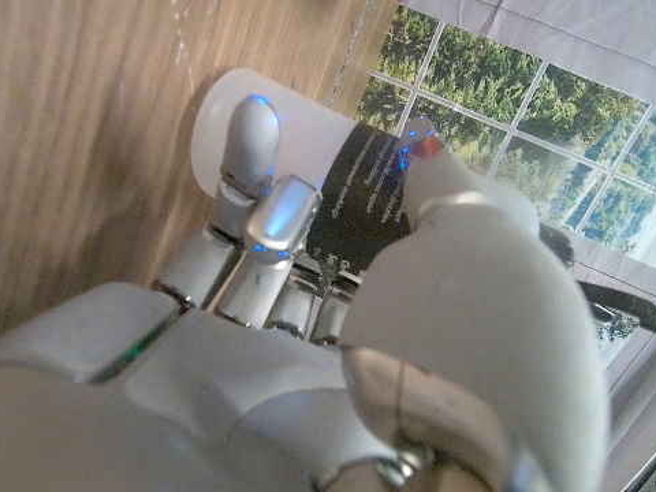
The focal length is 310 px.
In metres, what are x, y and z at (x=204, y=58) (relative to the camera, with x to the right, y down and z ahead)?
(-0.051, -0.071, 0.129)

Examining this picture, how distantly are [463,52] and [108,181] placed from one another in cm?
65.2

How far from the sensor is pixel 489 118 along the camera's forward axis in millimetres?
590

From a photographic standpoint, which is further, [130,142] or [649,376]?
[649,376]

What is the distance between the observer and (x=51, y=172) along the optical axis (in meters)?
0.086

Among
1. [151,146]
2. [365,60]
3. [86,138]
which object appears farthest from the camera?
[365,60]

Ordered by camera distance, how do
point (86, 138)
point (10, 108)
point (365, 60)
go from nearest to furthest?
point (10, 108)
point (86, 138)
point (365, 60)

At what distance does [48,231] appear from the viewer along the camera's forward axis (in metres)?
0.092

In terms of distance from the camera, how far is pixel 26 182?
81mm

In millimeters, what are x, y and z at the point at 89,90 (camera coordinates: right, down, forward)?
(-68, -40, 88)

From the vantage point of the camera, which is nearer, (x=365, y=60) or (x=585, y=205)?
(x=365, y=60)

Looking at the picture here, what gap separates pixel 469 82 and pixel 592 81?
207mm

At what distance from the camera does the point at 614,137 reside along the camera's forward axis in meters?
0.563

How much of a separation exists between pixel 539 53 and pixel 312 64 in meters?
0.522

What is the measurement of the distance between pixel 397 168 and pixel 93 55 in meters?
0.098

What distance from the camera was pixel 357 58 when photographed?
1.361ft

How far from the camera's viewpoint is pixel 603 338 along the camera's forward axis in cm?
62.9

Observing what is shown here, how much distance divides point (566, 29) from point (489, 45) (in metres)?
0.123

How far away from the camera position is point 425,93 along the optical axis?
0.599 m

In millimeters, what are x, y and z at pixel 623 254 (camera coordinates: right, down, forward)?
(576, 17, 595)

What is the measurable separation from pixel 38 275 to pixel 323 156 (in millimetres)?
101

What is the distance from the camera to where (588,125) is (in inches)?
22.28

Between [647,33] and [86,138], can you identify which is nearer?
[86,138]
